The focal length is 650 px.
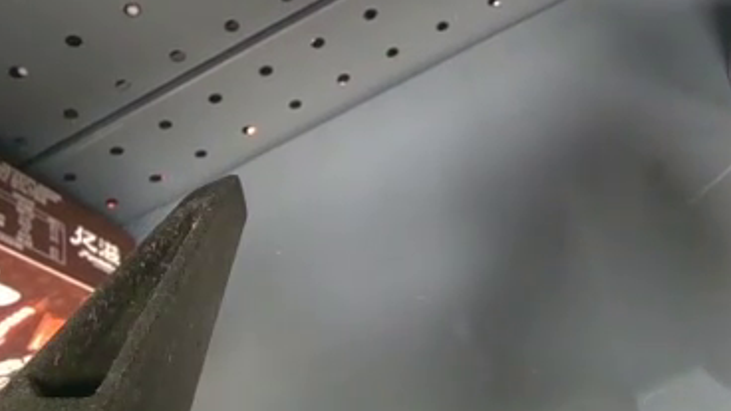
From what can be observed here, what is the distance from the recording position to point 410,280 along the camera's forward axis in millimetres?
246

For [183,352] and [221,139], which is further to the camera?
[221,139]

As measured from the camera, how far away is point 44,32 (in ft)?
0.77

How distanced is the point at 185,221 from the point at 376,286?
145mm

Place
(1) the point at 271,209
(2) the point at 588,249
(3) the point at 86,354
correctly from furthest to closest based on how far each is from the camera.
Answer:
1. (1) the point at 271,209
2. (2) the point at 588,249
3. (3) the point at 86,354

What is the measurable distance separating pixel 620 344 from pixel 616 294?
1.7 centimetres

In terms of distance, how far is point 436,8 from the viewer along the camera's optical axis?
26.8 centimetres

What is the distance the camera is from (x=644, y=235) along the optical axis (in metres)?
0.22

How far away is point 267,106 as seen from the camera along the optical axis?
28.5 centimetres

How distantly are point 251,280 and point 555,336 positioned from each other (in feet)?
0.41

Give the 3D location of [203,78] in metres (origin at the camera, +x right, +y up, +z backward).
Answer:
(-0.061, 0.049, -0.266)

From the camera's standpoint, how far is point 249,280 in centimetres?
27.4

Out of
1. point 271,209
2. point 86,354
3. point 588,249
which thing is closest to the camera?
point 86,354

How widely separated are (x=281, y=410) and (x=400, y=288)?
0.201 feet

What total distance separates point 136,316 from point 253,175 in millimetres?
208

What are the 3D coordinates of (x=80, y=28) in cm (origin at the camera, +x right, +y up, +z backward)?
(-9.5, 5.9, -23.8)

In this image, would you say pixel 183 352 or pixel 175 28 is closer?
pixel 183 352

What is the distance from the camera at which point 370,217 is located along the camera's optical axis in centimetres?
26.6

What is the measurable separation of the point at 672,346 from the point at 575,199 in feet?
0.21

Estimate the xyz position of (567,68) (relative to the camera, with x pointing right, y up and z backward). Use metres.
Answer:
(0.082, 0.056, -0.264)

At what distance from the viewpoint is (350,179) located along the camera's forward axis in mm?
279

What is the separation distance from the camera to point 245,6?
24.7 centimetres

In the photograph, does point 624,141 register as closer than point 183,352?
No
